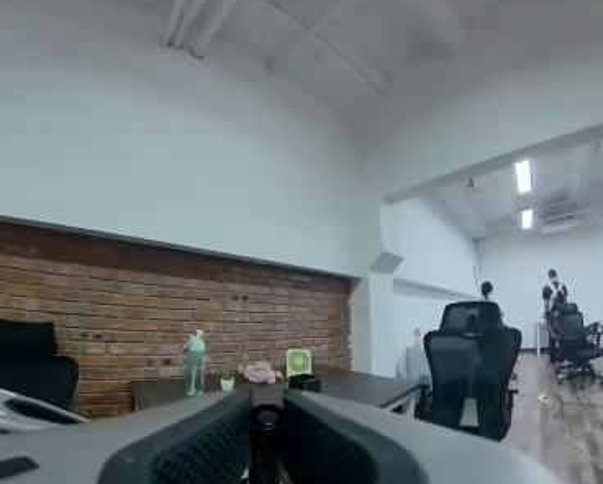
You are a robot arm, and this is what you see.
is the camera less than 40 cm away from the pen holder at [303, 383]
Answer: no
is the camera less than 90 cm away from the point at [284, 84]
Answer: no
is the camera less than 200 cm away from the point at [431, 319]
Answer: no
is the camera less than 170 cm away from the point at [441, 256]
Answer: no
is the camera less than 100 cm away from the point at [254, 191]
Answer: no
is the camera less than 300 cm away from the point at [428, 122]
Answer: yes
